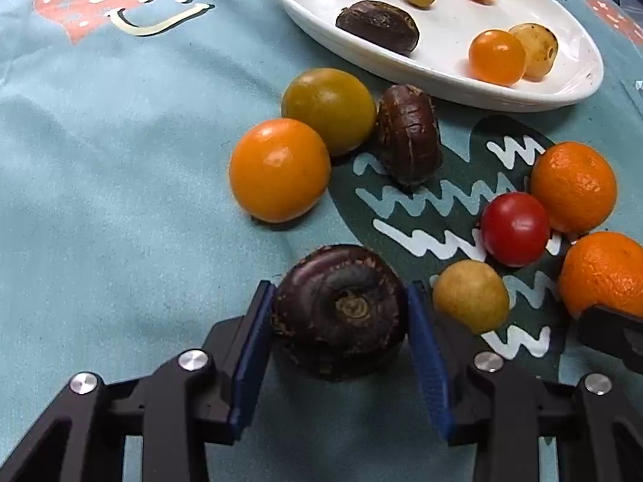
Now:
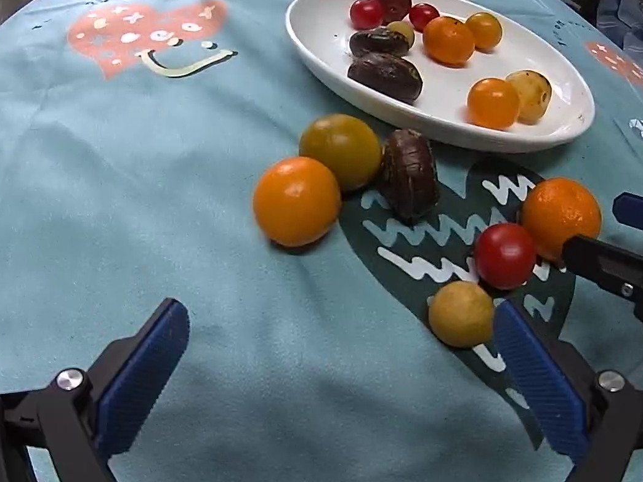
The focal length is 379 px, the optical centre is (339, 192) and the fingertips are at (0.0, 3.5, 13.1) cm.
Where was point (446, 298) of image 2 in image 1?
[453, 281]
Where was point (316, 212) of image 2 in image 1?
[303, 182]
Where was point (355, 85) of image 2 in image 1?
[344, 35]
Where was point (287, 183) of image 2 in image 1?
[268, 149]
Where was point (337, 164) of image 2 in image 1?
[325, 124]
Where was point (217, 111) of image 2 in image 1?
[190, 70]
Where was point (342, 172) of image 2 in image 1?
[331, 133]
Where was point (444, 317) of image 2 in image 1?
[451, 303]
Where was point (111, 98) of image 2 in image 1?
[77, 64]
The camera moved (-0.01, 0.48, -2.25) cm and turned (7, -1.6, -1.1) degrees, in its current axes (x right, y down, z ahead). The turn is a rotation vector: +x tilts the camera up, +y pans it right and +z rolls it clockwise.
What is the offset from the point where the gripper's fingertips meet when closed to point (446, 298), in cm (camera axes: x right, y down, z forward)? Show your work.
In image 1: (453, 281)
Lens distortion: small
Corrected for the turn = (453, 281) rotated by (-7, 1.6, 1.1) degrees = (467, 335)
Parallax in y = 335 - 298 = 37 px
Pixels from centre = 335 - 192 = 143 px
Depth = (focal length * move down - pixels from centre * move ahead) / parallax = (379 * 0.48 - 143 * (-2.25)) / 37 = (181.92 - (-321.75)) / 37 = 503.67 / 37 = 13.6 cm
Right of the camera: about 4.1 cm
Down from the camera: about 4.0 cm
Offset = (right, down, depth) - fingertips = (4.1, 4.0, 13.6) - (0.0, 3.5, 13.1) = (4.1, 0.5, 0.5) cm
Would the fingertips close on that exact spot? maybe
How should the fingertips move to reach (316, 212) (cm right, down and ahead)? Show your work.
In image 1: (303, 182)
Lens distortion: small
Corrected for the turn = (303, 182) rotated by (-7, 1.6, 1.1) degrees = (313, 228)
Parallax in y = 228 - 212 = 16 px
Pixels from centre = 228 - 192 = 36 px
Depth = (focal length * move down - pixels from centre * move ahead) / parallax = (379 * 0.48 - 36 * (-2.25)) / 16 = (181.92 - (-81)) / 16 = 262.92 / 16 = 16.4 cm
Right of the camera = (x - centre x) * depth / focal length = (316 - 339) * 16.4 / 379 = -1.0 cm
Down from the camera = (y - centre y) * depth / focal length = (212 - 192) * 16.4 / 379 = 0.9 cm
Offset = (right, down, depth) - fingertips = (-1.0, 0.9, 16.4) - (0.0, 3.5, 13.1) = (-1.0, -2.6, 3.3) cm
Would the fingertips close on that exact spot? no
